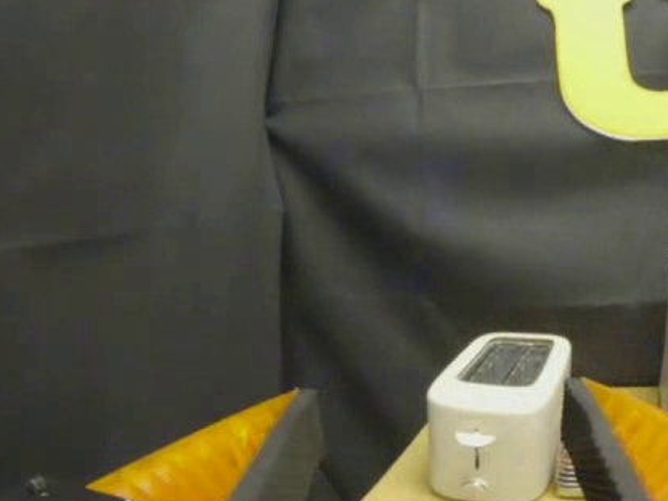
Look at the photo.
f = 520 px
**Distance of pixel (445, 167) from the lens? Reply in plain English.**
Maybe 82.4 centimetres.

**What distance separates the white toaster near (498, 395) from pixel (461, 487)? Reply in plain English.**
I get 14.1 centimetres.

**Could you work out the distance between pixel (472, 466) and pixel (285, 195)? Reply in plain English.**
roughly 63.1 centimetres

